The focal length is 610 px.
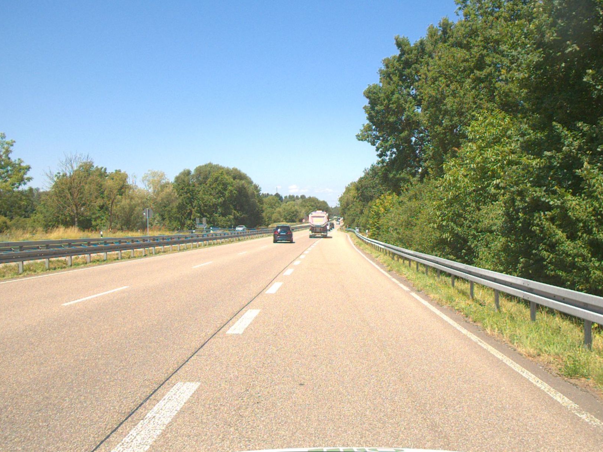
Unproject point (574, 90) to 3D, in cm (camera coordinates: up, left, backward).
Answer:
(264, -558, -1225)

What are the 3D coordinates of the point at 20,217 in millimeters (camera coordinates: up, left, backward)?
(725, 24150, -53274)

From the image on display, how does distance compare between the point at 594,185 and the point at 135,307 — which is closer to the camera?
the point at 594,185

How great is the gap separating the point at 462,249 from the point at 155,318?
1258 centimetres

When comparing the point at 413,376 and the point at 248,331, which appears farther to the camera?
the point at 248,331

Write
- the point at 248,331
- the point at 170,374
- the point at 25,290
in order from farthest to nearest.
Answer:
the point at 25,290
the point at 248,331
the point at 170,374

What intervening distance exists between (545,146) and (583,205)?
214 centimetres

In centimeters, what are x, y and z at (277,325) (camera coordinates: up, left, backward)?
(-153, 39, -987)

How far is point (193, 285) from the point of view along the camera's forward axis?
16859 millimetres

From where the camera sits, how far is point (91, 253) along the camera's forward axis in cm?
2633

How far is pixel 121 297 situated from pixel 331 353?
764cm

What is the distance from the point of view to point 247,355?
7506 mm

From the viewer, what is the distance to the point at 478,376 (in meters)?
6.51

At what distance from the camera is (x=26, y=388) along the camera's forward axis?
6005mm

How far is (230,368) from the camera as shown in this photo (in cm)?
674

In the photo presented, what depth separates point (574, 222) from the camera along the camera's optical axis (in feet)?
36.9

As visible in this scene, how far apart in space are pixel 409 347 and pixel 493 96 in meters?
18.2

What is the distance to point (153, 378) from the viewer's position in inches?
250

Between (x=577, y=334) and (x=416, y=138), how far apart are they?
29.1 metres

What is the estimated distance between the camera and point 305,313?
1143 cm

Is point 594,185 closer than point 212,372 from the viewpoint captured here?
No

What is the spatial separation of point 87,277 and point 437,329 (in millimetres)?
13351

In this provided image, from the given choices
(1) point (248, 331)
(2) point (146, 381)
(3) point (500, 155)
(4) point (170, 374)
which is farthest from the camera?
(3) point (500, 155)
